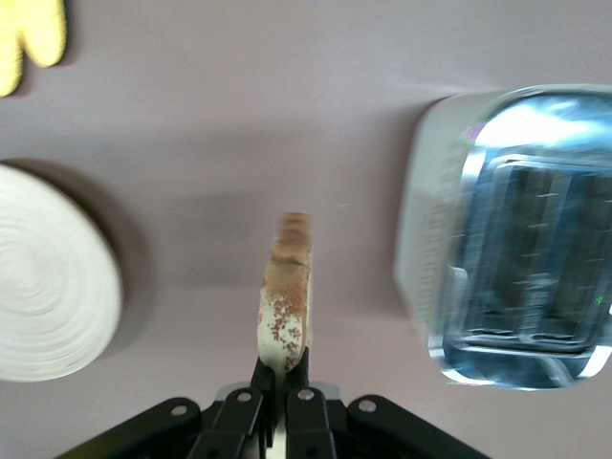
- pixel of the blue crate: Not visible
